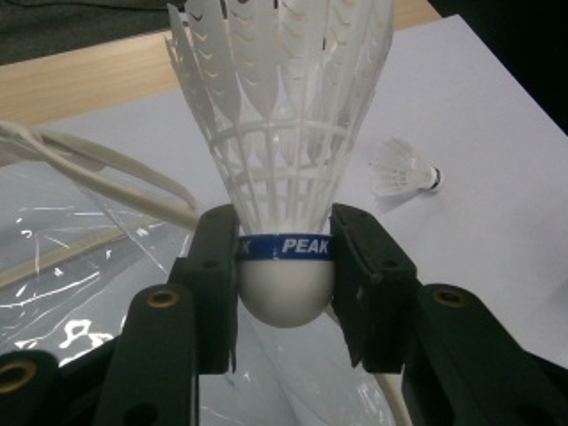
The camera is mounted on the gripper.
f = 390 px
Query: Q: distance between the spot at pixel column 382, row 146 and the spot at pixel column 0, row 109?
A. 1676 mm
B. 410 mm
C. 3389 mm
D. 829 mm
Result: B
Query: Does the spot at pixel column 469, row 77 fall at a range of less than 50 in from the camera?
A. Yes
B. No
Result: A
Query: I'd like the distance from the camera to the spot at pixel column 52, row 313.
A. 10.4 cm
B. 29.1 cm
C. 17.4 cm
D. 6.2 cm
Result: B
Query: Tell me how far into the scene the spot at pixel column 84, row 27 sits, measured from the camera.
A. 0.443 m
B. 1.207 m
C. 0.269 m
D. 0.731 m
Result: B
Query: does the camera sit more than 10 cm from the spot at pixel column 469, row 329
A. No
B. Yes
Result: A
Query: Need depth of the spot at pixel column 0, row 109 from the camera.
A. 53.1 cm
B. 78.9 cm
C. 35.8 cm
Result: C
